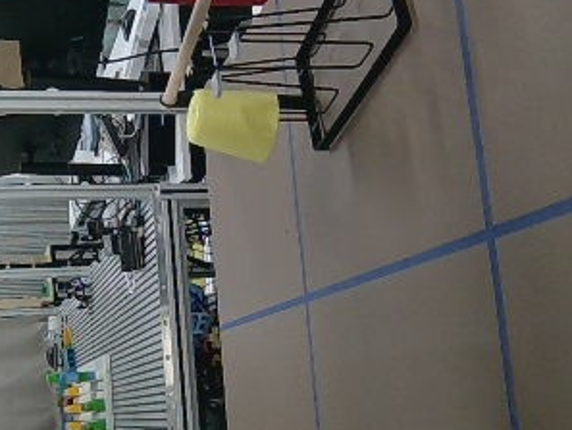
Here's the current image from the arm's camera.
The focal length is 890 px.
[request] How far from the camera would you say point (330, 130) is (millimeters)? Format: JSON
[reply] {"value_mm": 998}
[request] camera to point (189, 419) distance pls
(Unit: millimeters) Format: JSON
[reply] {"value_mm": 2031}
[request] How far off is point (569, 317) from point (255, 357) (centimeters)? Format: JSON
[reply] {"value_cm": 71.5}
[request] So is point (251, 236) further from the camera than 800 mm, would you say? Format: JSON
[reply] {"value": true}
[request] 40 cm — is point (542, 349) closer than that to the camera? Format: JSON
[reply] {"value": false}
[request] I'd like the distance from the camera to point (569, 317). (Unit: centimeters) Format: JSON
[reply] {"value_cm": 63.0}
